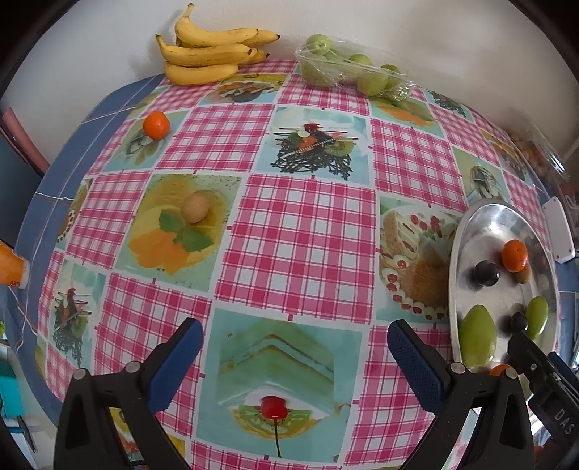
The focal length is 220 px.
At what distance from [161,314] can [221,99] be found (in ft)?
0.963

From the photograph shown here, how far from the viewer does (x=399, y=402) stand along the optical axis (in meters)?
0.133

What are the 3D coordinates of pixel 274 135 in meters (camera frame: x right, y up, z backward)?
(-0.021, 0.133, -0.224)

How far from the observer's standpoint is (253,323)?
158mm

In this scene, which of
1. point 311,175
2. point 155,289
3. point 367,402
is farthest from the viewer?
point 311,175

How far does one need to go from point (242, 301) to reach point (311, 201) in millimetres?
103

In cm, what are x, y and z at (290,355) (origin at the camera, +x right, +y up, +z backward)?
(-0.2, -7.4, -14.9)

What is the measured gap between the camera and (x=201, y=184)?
20.2 centimetres

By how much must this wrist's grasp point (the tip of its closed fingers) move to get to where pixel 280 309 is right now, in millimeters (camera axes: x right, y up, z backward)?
(-9, -6, -31)

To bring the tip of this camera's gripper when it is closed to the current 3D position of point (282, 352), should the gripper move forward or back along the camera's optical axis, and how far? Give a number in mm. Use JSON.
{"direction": "forward", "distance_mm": 20}

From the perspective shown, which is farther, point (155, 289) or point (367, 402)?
point (155, 289)

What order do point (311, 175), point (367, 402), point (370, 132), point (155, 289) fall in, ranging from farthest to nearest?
1. point (370, 132)
2. point (311, 175)
3. point (155, 289)
4. point (367, 402)

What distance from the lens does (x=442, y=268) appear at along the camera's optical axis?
6.78 inches

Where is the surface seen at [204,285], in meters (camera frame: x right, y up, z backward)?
(-0.072, -0.025, -0.167)

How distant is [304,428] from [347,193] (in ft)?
0.661

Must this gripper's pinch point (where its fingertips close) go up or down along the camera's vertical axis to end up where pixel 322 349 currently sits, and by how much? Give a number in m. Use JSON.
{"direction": "down", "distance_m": 0.035}

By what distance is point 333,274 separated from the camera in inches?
6.75

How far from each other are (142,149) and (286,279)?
26.7 cm

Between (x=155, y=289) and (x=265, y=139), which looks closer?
(x=155, y=289)

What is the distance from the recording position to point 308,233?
18.3 cm

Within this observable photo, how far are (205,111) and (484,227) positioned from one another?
381mm

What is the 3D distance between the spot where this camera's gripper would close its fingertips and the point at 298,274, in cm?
4.5

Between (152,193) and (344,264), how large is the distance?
0.209 metres

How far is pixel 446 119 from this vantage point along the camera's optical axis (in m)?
0.257

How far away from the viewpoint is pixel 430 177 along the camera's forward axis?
20.8cm

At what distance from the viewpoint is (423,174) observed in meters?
0.210

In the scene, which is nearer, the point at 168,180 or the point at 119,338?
the point at 119,338
